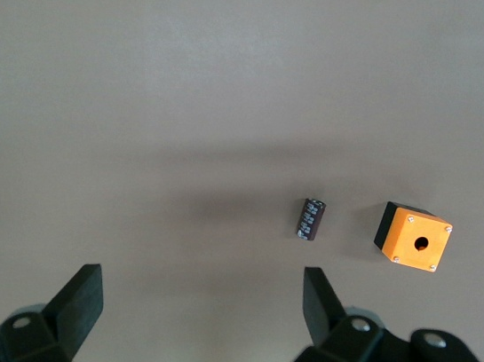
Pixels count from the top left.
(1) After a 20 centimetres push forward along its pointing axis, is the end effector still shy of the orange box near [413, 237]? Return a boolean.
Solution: true
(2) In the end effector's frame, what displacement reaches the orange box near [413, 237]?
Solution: 28.6 centimetres to the right, 10.7 centimetres down and 32.6 centimetres forward.
